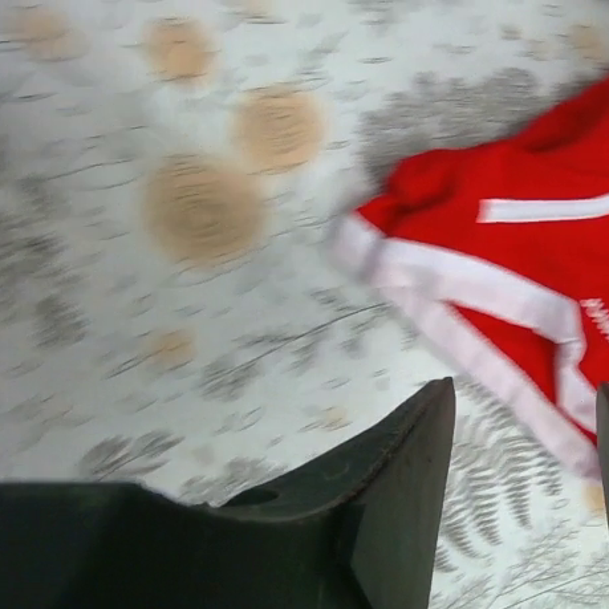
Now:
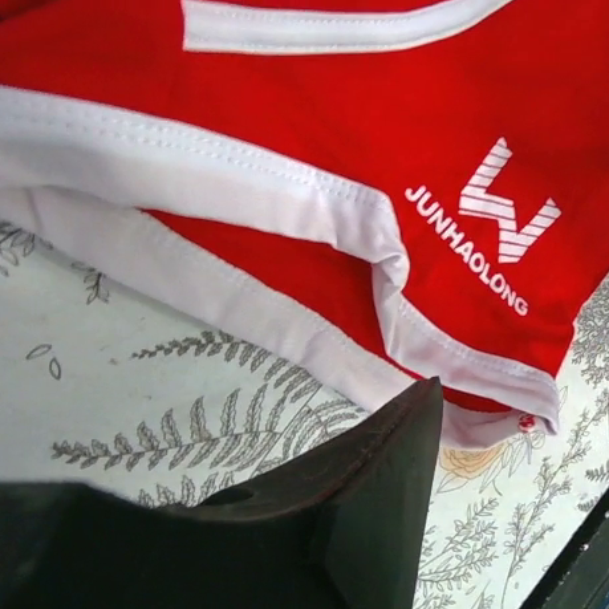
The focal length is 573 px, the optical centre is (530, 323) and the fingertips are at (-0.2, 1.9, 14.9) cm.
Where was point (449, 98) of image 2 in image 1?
out of view
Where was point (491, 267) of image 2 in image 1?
out of view
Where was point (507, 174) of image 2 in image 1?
out of view
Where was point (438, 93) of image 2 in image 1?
out of view
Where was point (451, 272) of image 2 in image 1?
out of view
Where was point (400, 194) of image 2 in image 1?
[581, 302]
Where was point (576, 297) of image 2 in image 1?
out of view
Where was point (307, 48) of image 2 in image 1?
[539, 218]
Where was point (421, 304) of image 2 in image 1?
[588, 374]
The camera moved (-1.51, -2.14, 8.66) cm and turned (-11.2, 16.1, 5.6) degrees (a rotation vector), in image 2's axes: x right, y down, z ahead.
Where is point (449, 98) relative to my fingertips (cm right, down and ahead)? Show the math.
Same point in image 1: out of view, so can't triangulate
Estimated depth ≈ 17.5 cm
Right of the camera = (x − centre x) × depth / focal length = (449 − 530) × 17.5 / 573 = -2.5 cm
Down from the camera = (y − centre y) × depth / focal length = (98 − 323) × 17.5 / 573 = -6.9 cm
From the fingertips = (right, down, depth) − fingertips = (-2.5, -6.9, 17.5) − (-0.2, 1.9, 14.9) = (-2.3, -8.8, 2.6) cm
Between the fingers? no
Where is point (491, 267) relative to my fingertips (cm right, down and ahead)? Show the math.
Same point in image 1: out of view, so can't triangulate
Estimated depth ≈ 20.0 cm
Right of the camera = (x − centre x) × depth / focal length = (491 − 530) × 20.0 / 573 = -1.4 cm
Down from the camera = (y − centre y) × depth / focal length = (267 − 323) × 20.0 / 573 = -2.0 cm
From the fingertips = (right, down, depth) − fingertips = (-1.4, -2.0, 20.0) − (-0.2, 1.9, 14.9) = (-1.2, -3.9, 5.1) cm
Between the fingers? no
